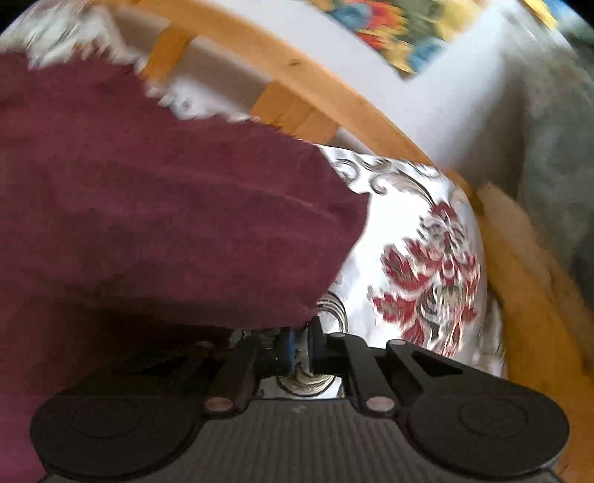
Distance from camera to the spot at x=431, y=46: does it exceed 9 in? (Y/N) Y
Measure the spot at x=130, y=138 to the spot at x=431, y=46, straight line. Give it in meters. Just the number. 0.472
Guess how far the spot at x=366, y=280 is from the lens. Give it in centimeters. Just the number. 20.9
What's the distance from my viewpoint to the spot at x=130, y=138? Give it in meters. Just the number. 0.185
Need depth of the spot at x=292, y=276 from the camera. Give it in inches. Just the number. 6.7
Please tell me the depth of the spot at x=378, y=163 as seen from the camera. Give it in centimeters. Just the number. 31.0
